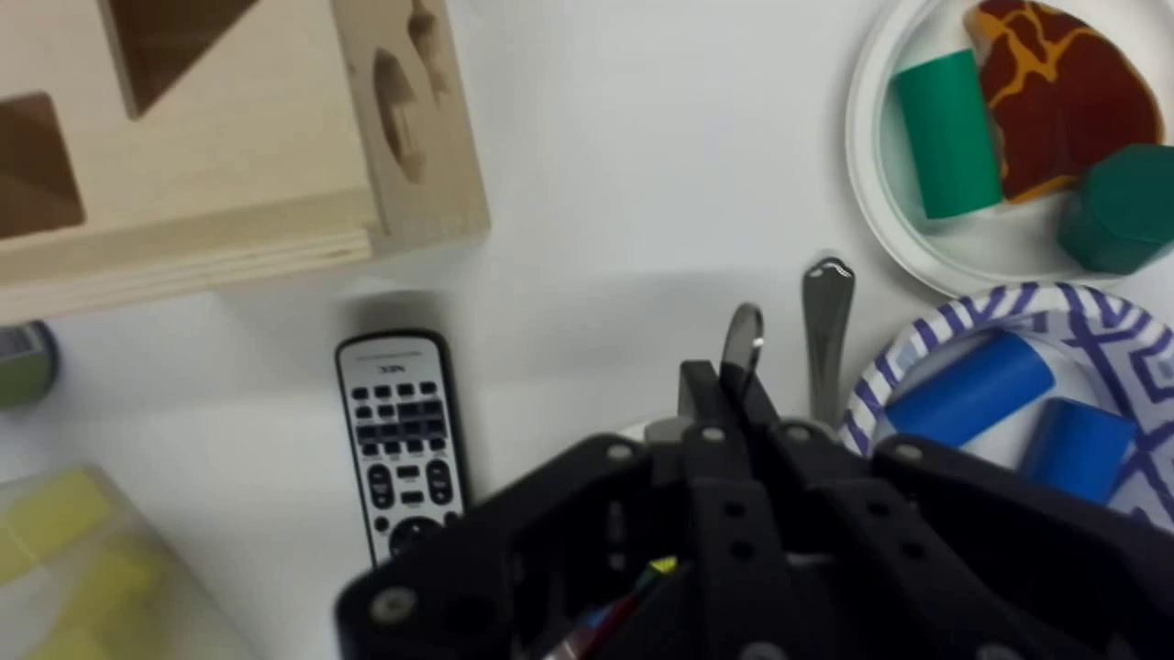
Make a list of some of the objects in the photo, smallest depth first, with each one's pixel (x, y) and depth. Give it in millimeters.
wooden box: [149, 148]; 174 mm
green block: [1120, 220]; 245 mm
green block: [944, 107]; 259 mm
patterned paper bowl: [1125, 356]; 273 mm
yellow block: [15, 562]; 282 mm
white plate: [1003, 244]; 290 mm
remote control: [398, 395]; 294 mm
metal utensil handle: [828, 287]; 298 mm
yellow block: [48, 520]; 300 mm
green cylindrical can: [29, 356]; 316 mm
yellow block: [125, 570]; 319 mm

